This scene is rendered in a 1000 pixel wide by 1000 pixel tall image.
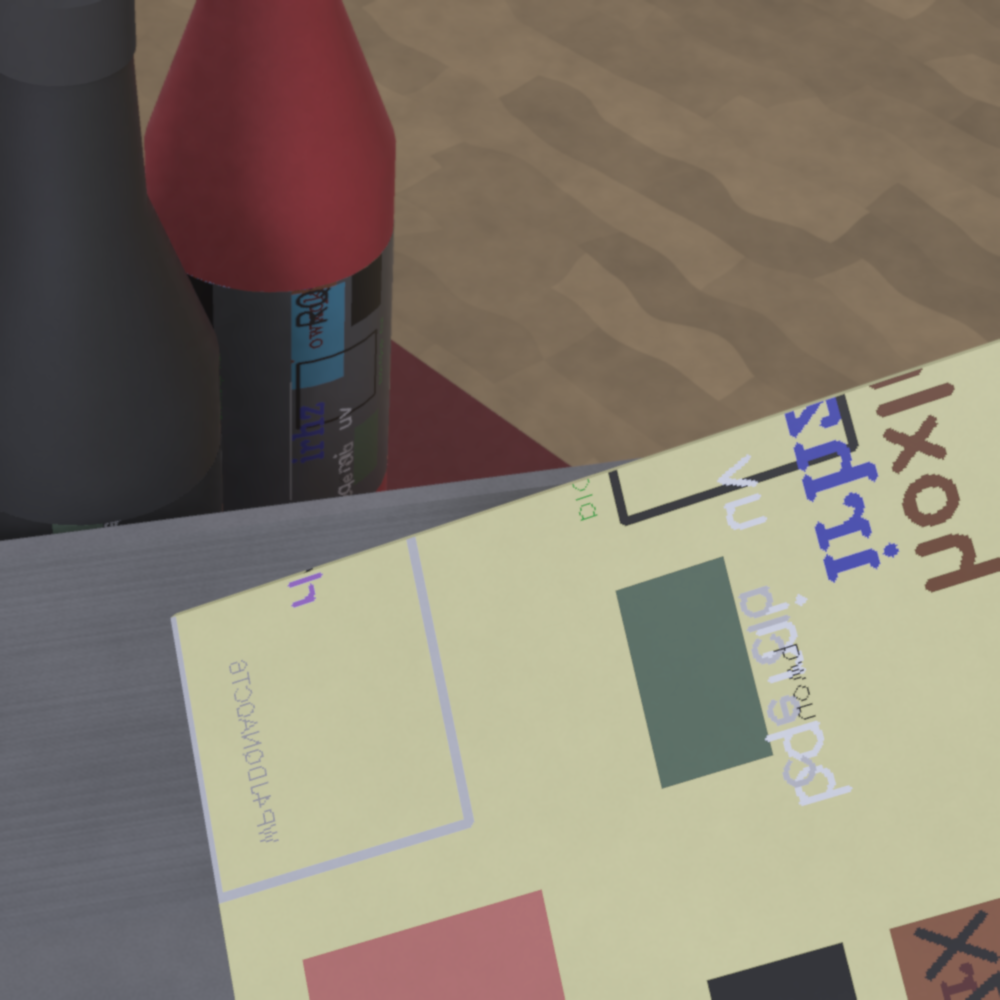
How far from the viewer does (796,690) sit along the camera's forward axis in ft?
1.416

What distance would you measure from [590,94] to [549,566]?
6.720ft

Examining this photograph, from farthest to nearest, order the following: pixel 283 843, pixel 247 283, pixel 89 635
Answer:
pixel 247 283
pixel 89 635
pixel 283 843

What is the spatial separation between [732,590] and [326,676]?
69 mm

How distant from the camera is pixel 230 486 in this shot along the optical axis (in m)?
0.705

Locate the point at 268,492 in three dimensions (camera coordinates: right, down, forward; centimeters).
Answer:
(-5.8, -0.2, 70.5)

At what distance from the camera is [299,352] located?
0.678 metres

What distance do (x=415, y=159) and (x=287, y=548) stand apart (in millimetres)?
1799

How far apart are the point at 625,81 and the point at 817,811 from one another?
2103 mm

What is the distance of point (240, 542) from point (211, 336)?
4.6 cm

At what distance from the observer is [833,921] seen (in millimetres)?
419

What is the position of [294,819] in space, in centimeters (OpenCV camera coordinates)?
(-3.3, 5.1, 45.4)

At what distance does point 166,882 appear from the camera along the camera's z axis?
0.657 meters

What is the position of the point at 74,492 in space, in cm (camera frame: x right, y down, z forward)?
(-8.9, -0.2, 59.2)

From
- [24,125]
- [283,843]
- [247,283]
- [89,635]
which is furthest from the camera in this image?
[247,283]

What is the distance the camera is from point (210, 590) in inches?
23.71

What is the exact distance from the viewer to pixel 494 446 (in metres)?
0.808

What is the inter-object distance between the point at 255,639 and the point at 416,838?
1.79 inches

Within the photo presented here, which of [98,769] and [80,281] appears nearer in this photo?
[80,281]

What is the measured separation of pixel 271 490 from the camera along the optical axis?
705 millimetres

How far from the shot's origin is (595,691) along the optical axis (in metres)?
0.443

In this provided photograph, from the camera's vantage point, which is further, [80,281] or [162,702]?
[162,702]

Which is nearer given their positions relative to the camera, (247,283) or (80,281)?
(80,281)
